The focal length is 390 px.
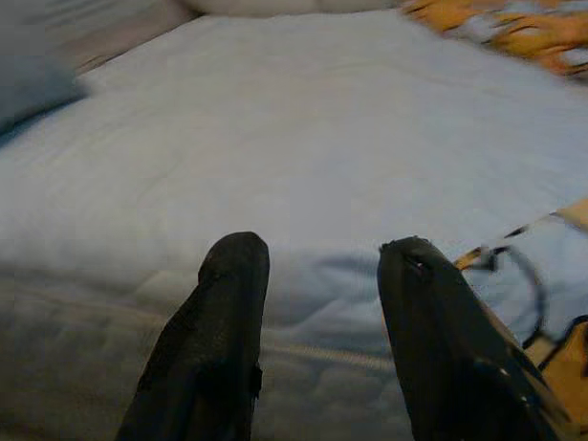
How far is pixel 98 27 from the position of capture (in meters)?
1.025

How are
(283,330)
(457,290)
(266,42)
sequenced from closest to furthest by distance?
(457,290), (283,330), (266,42)

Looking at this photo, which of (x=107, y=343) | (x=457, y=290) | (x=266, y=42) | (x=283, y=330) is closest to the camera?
(x=457, y=290)

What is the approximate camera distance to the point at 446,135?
558 mm

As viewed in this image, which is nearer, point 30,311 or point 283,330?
point 283,330

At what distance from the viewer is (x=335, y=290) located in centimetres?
37.9

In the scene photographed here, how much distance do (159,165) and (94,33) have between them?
0.712 m

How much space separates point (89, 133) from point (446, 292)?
695 millimetres

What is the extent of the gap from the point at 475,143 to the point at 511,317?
0.942 ft

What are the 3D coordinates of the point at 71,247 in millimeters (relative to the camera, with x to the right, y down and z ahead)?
(-261, 32, 454)

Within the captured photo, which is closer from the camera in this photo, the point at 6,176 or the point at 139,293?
the point at 139,293

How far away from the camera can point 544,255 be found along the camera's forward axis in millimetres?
327

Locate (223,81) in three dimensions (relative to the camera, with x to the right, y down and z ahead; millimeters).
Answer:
(-147, -286, 812)

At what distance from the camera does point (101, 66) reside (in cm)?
96.2

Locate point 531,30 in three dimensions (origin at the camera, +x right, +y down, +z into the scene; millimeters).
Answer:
(481, -387, 798)

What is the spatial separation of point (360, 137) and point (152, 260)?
0.330 metres

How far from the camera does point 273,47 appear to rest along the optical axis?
3.246 ft

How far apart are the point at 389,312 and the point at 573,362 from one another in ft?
1.052

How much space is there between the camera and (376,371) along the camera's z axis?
1.293 feet

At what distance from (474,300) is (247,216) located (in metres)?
0.368

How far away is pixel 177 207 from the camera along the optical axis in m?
0.454

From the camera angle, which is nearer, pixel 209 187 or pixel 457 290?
pixel 457 290

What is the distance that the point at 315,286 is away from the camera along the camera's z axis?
1.260 ft
